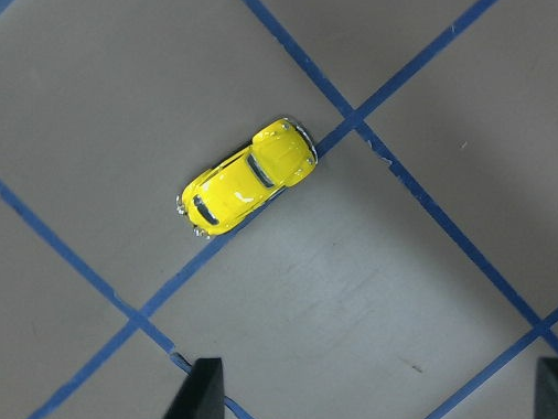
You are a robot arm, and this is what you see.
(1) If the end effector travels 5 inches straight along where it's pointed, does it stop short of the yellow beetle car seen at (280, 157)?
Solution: Yep.
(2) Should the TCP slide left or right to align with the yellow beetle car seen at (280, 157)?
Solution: Hmm, left.
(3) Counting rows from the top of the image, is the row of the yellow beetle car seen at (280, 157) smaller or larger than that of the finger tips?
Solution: The row number is smaller for the yellow beetle car seen at (280, 157).
